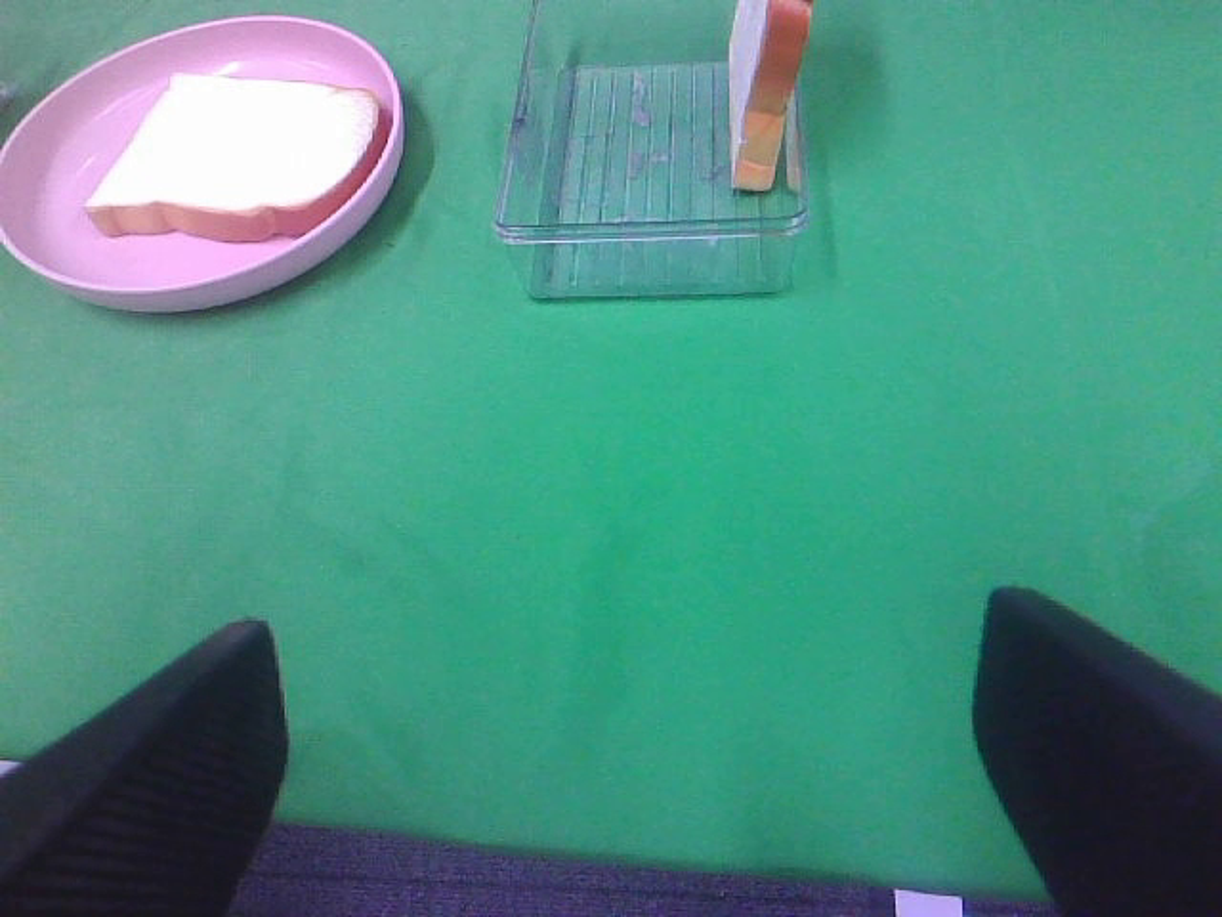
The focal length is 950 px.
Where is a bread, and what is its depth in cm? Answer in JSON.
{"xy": [231, 161], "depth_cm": 46.2}
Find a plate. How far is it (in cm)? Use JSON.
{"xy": [65, 144], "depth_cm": 51.1}
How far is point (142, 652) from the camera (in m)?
0.353
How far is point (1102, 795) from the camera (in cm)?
9.4
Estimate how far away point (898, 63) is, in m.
0.502
